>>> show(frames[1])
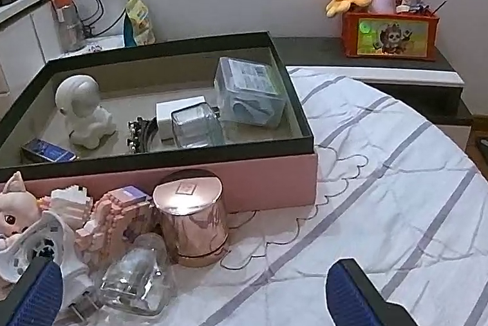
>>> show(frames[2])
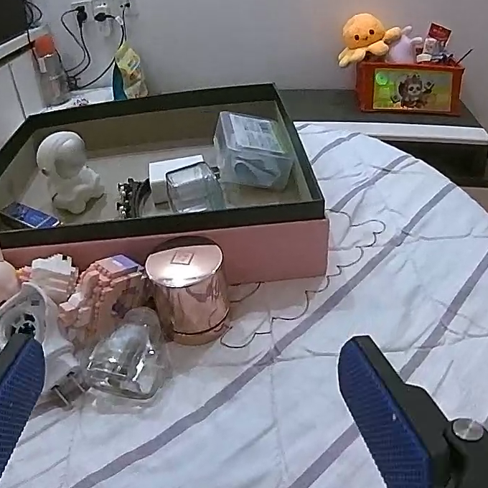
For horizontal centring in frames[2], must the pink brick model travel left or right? Right.
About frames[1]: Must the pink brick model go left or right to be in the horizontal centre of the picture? Right.
